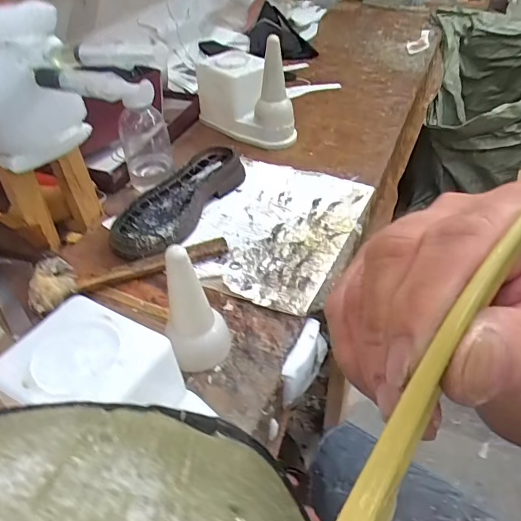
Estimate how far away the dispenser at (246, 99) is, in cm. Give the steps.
Edges: (271, 34), (271, 149)
True span ≈ 20.8 cm
Span in pixels = 149 - 34 = 115 px
Focal length ≈ 450 px
Depth = focal length * true span / span in pixels = 450 * 20.8 / 115 = 81.4 cm
